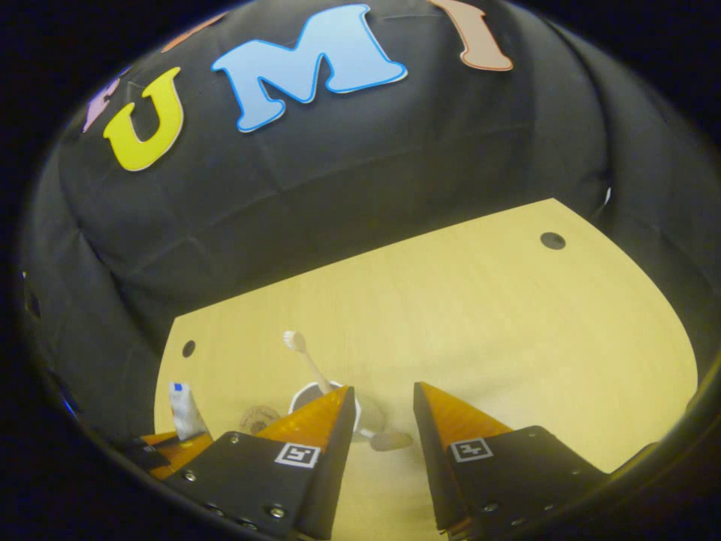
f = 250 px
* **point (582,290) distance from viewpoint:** 0.269 metres
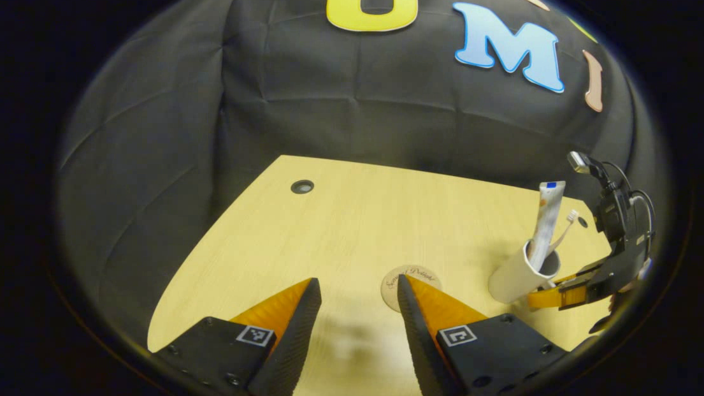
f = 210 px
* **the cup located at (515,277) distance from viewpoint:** 0.187 metres
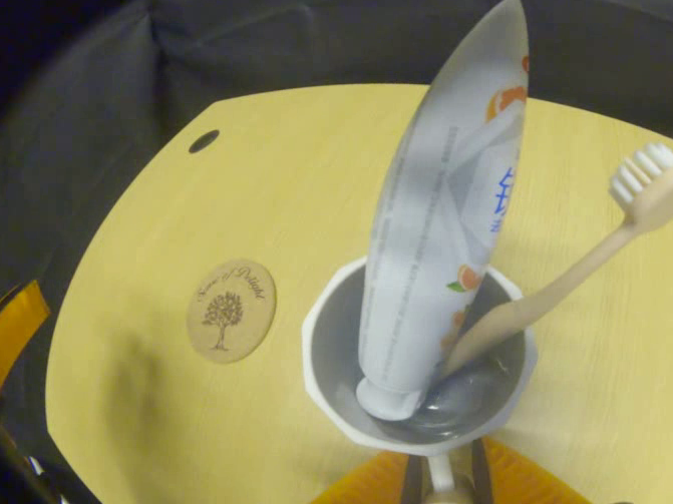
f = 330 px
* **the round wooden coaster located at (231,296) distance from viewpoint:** 0.256 metres
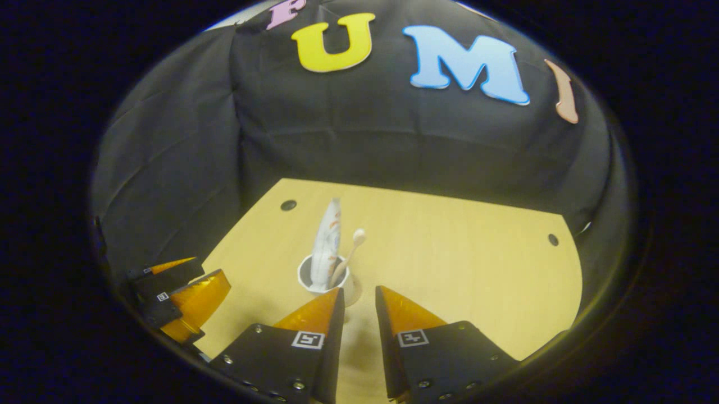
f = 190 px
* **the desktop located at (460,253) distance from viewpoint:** 0.357 metres
